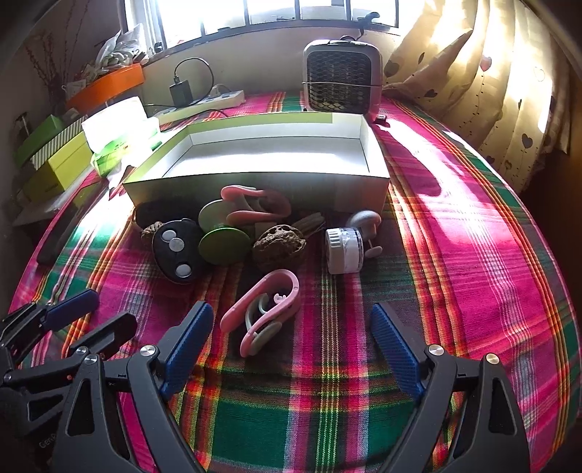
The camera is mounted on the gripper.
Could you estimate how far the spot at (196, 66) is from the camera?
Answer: It's 46.5 centimetres away.
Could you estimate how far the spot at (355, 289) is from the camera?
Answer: It's 12.8 centimetres away.
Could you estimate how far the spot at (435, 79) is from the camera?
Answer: It's 34.3 centimetres away.
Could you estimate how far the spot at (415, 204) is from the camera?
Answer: It's 17.2 centimetres away.
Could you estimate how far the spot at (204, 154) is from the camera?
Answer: It's 25.9 centimetres away.
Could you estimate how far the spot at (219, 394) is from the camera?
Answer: It's 9.3 centimetres away.
